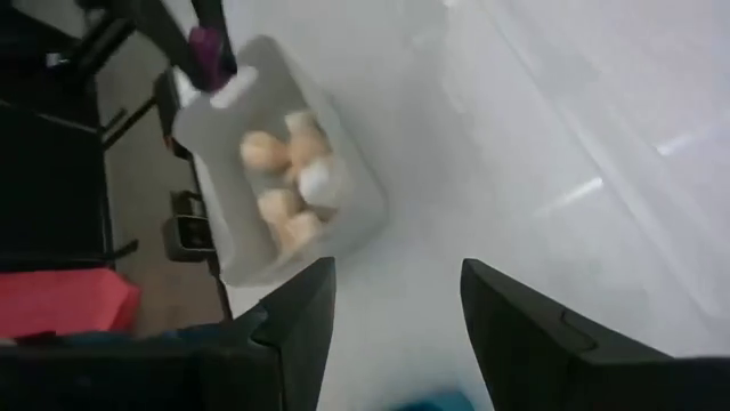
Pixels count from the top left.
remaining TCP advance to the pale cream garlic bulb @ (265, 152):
0.262 m
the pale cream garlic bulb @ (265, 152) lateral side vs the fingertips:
left
